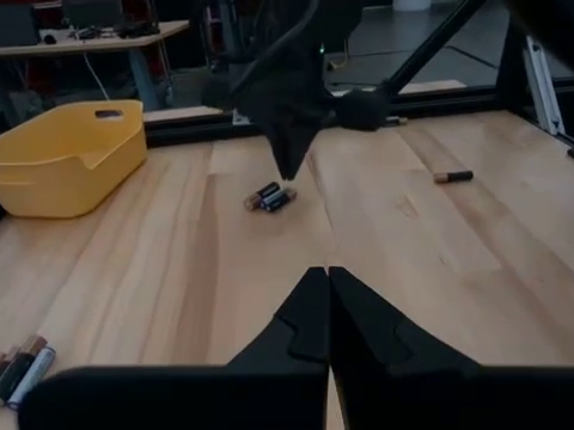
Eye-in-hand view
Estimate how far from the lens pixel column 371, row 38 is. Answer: 4194mm.
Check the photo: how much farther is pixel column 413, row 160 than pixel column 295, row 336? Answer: 432mm.
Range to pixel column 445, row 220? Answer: 386mm.
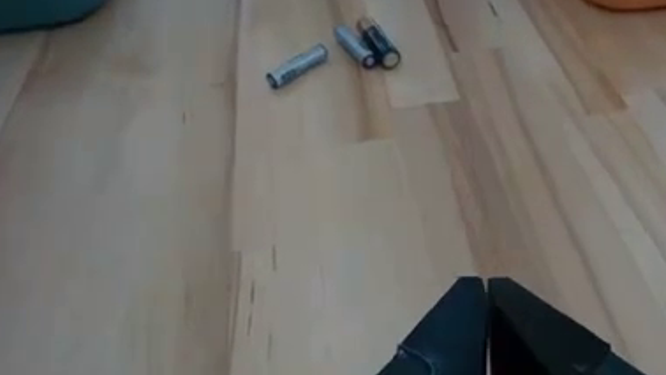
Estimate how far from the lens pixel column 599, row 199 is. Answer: 272mm.
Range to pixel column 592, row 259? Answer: 248mm.
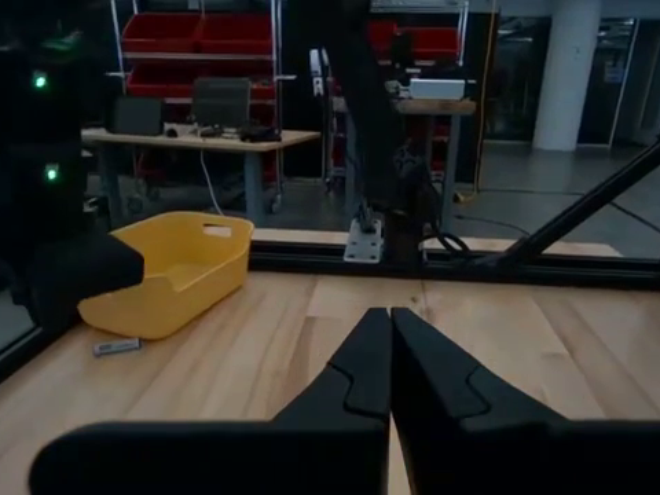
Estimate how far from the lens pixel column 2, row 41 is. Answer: 268mm.
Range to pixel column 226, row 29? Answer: 3352mm.
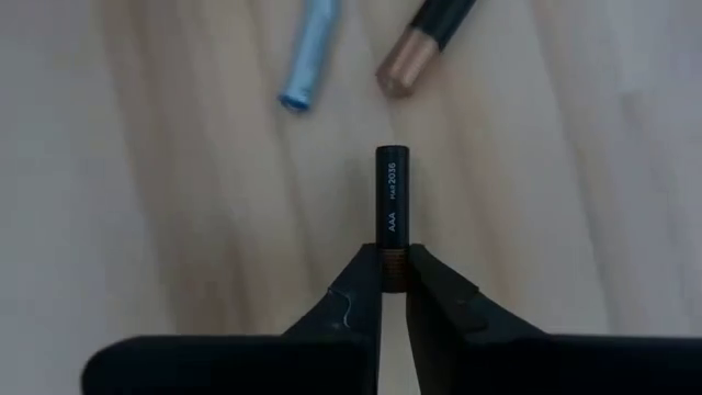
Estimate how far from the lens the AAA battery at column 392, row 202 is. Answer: 103mm.
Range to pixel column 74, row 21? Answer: 118mm.
